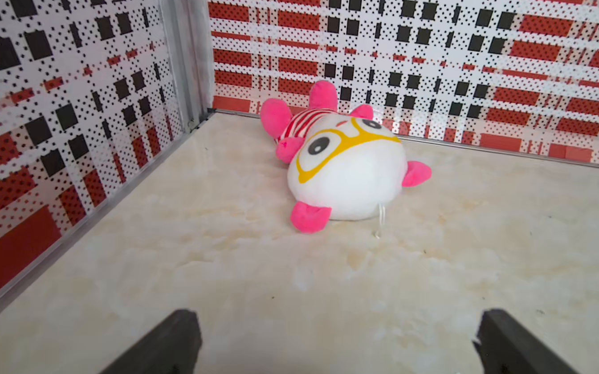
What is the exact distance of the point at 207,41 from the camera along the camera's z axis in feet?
1.629

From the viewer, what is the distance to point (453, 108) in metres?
0.467

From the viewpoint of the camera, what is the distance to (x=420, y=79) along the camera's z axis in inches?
17.78

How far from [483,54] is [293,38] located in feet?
0.960

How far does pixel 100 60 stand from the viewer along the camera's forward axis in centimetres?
36.0

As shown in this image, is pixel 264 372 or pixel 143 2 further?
pixel 143 2

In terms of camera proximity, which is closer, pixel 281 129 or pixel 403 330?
pixel 403 330

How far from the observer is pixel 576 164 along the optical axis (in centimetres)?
40.7

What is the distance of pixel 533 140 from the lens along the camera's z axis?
18.18 inches

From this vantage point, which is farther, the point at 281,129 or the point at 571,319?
the point at 281,129

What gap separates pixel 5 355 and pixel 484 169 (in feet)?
1.611

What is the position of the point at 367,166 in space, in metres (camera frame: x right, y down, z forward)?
(0.063, -0.018, 0.266)

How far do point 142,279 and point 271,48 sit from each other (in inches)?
14.28

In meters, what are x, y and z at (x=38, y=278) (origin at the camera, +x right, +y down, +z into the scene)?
(-0.201, 0.065, 0.269)

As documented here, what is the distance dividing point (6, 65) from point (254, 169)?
0.231 m

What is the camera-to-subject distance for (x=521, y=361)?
73mm

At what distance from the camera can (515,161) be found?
0.409m

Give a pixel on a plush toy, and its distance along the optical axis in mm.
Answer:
(347, 172), 266 mm
